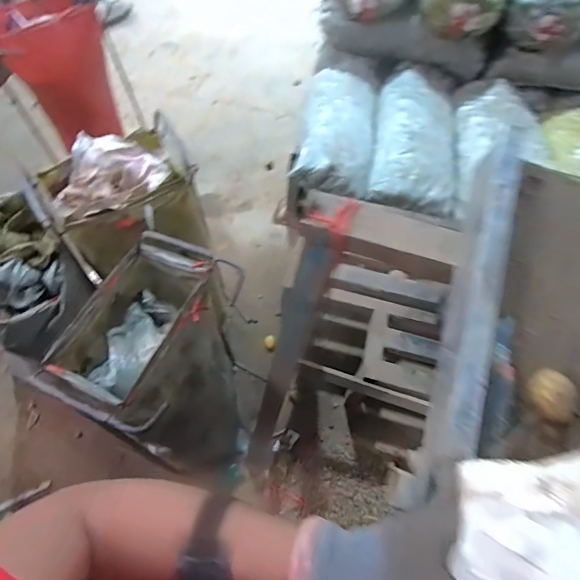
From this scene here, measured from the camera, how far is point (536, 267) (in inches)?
20.85

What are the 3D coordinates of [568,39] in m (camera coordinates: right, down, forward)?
(0.951, -0.855, 1.473)

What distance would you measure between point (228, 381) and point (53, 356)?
0.429m

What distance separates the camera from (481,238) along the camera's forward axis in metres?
0.477

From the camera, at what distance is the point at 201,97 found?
194.6 cm

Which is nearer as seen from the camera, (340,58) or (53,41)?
(53,41)

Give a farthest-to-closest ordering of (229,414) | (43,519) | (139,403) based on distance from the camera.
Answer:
(229,414) > (139,403) > (43,519)

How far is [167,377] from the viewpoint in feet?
2.467

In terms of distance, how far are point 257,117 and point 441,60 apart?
81.4 cm

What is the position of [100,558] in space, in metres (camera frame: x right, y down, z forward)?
(-0.129, 0.183, 0.291)

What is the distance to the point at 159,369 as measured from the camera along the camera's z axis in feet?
2.410

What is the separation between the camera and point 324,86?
5.177ft

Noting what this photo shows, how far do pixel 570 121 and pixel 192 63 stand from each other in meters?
1.738

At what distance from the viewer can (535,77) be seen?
1572 millimetres

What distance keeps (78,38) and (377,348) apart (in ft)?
4.226

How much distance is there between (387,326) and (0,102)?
6.277 ft

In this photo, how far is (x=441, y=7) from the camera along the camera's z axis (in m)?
1.468

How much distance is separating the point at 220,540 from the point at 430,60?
178.6cm

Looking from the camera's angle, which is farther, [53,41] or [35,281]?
[53,41]

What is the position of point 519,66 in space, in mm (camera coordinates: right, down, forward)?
(835, -815, 1563)

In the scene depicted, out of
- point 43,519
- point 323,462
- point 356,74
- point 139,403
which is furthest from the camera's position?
point 356,74

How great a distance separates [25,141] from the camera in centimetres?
179.4

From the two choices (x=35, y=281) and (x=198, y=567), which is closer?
(x=198, y=567)
